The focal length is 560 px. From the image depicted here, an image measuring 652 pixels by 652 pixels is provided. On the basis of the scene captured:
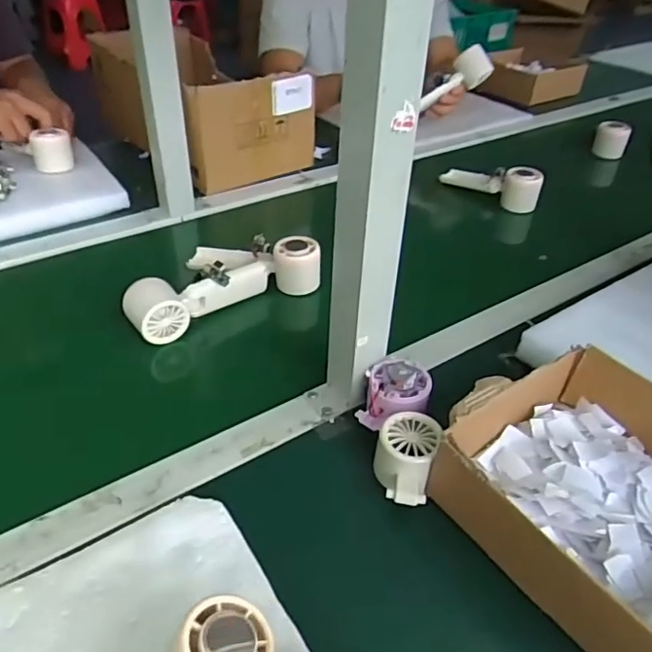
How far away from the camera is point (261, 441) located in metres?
0.51

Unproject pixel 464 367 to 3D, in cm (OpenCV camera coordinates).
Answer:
(15.3, 4.5, 62.1)

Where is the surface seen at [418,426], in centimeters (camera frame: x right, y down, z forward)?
(7.8, 8.5, 47.6)

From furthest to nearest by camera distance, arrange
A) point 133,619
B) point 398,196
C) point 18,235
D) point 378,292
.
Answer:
point 18,235 → point 378,292 → point 398,196 → point 133,619

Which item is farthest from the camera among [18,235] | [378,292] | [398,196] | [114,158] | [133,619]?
[114,158]

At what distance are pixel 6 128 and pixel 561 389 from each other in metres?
0.83

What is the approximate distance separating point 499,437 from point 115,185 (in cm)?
65.5

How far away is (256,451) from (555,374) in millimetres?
276

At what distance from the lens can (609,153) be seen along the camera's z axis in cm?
100.5

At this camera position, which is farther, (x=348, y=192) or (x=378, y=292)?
(x=378, y=292)

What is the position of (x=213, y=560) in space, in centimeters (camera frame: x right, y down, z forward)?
(-8.2, 17.1, 41.2)

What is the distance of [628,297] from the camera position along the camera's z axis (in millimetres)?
646

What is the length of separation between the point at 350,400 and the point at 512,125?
2.777ft

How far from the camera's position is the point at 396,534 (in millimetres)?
470

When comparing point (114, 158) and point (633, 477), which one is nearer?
point (633, 477)

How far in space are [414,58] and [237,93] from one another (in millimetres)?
524

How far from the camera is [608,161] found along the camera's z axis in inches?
40.14

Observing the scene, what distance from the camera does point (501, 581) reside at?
418 millimetres

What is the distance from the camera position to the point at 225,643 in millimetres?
311

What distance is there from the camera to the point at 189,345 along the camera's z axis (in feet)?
2.12

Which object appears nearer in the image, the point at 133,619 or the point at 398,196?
the point at 133,619

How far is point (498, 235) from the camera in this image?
893mm

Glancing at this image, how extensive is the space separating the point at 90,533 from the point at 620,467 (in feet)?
1.38
